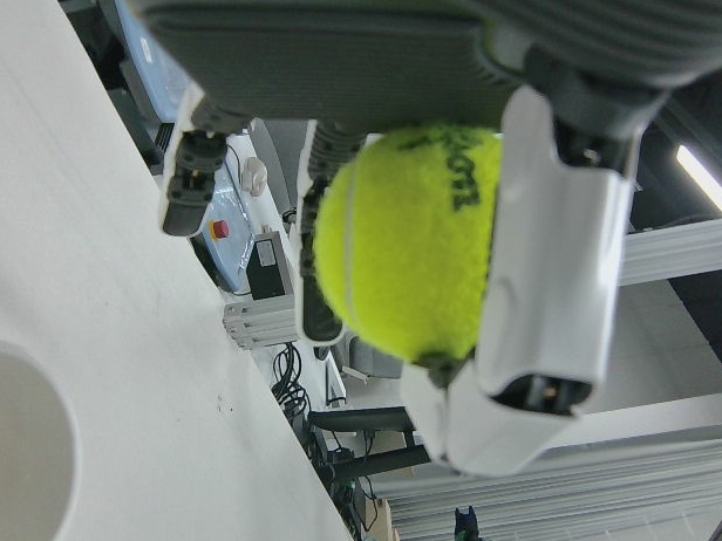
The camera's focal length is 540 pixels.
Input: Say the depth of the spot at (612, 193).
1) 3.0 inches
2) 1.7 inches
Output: 1
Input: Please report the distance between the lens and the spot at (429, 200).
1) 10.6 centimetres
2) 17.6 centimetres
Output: 1
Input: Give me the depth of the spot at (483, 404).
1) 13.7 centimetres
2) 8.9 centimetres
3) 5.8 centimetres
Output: 2
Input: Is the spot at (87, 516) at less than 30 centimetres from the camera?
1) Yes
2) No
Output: 2
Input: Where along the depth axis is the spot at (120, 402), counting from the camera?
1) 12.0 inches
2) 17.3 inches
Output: 2
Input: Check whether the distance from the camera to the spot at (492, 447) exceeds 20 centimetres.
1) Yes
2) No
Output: 2
